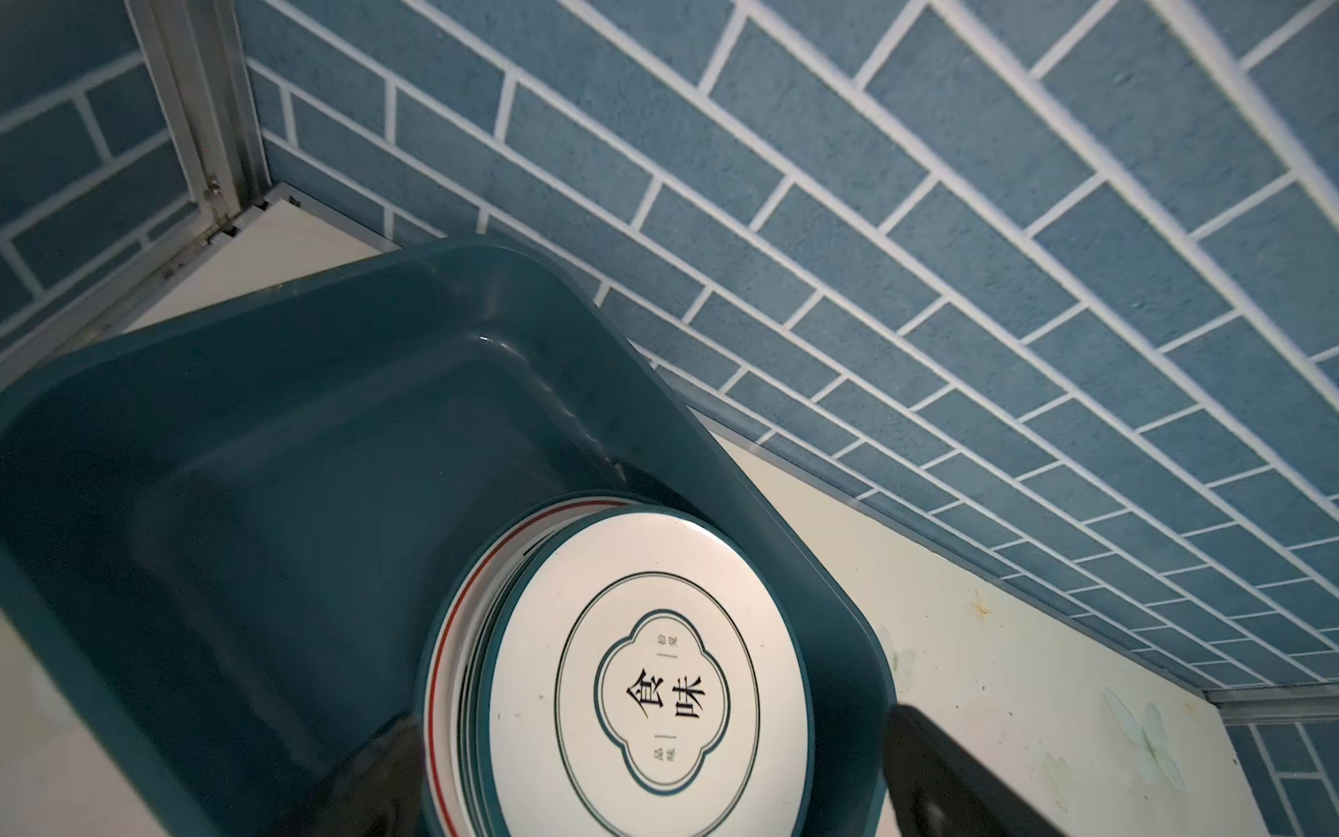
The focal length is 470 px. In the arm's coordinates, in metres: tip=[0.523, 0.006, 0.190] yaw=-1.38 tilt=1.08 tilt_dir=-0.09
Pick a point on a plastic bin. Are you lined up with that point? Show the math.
Plastic bin: pixel (267, 466)
Spot straight below the gripper: (497, 750)
Offset right in the picture ≈ -0.123 m
Offset up in the picture ≈ 0.114 m
Picture right, in the arm's axes = (cos(yaw), sin(yaw)) = (cos(-1.38), sin(-1.38)) = (0.190, -0.982)
Picture up, in the arm's axes = (-sin(yaw), cos(yaw)) = (0.982, 0.190)
Move = offset right × picture right + offset up × picture up = -0.123 × (0.190, -0.982) + 0.114 × (0.982, 0.190) = (0.089, 0.142) m
Goal = tip + move = (0.523, 0.006) + (0.089, 0.142) = (0.612, 0.148) m
Distance to move = √(0.089² + 0.142²) = 0.168 m
Lined up (within 0.02 m)? 0.168 ≥ 0.02, so no
